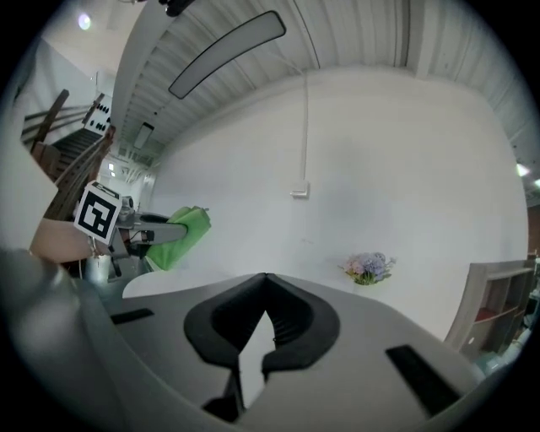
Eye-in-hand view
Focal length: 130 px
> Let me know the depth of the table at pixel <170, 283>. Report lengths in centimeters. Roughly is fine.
Depth: 50 centimeters.
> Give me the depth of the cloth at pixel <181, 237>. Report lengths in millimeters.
It's about 227 millimeters away.
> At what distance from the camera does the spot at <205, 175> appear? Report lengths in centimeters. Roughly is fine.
116 centimeters from the camera.
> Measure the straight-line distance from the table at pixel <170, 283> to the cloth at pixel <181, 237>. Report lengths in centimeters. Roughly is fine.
Close to 53 centimeters.
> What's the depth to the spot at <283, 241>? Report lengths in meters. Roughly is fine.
About 0.67 meters.
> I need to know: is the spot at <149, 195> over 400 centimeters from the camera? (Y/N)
N
